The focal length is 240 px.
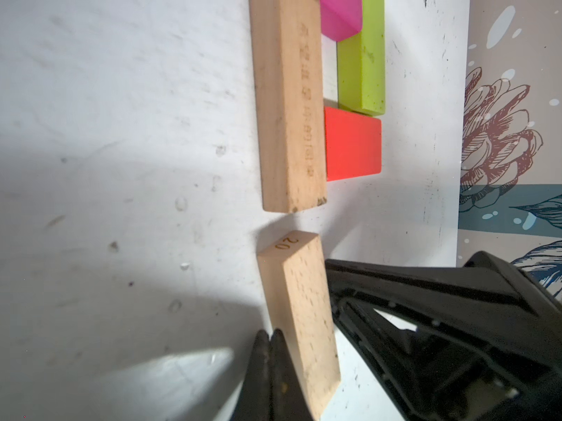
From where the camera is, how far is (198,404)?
79 millimetres

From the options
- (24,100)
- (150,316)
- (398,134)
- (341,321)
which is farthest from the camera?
(398,134)

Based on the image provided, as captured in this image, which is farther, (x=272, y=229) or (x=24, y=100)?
(x=272, y=229)

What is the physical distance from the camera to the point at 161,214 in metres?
0.065

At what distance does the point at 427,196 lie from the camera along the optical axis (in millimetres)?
293

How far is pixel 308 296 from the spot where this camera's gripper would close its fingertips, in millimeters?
23

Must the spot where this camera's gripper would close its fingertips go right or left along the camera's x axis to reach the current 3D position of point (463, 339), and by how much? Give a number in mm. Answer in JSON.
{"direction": "right", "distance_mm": 72}

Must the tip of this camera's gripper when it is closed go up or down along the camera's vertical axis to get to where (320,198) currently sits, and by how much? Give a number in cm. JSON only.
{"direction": "up", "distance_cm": 5.3}

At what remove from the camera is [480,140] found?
49.2 centimetres

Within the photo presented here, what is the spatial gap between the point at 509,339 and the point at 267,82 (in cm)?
11.6

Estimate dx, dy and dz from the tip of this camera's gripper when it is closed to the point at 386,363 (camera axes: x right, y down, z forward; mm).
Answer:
(52, 15, 13)

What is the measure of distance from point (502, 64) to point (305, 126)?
0.600 m

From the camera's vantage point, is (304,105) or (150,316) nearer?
(150,316)

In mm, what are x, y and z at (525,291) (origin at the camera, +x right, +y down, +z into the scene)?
(103, 32, 107)

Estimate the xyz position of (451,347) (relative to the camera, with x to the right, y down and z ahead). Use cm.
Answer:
(7.0, 5.3, 10.4)

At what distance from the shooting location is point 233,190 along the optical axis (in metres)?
0.083

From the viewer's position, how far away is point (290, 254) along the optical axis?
0.294 feet

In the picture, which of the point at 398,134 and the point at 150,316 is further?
the point at 398,134

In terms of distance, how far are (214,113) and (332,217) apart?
0.277 ft

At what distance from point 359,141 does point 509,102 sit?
1.753 feet

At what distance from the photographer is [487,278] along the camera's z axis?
113mm

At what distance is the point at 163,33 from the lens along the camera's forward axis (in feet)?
0.204

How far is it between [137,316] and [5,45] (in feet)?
0.204

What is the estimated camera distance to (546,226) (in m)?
0.433

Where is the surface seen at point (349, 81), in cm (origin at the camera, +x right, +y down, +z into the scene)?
(3.6, -6.4, 12.6)

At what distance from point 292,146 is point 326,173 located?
0.081 feet

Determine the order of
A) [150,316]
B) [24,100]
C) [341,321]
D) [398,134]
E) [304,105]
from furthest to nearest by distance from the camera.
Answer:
[398,134]
[341,321]
[304,105]
[150,316]
[24,100]
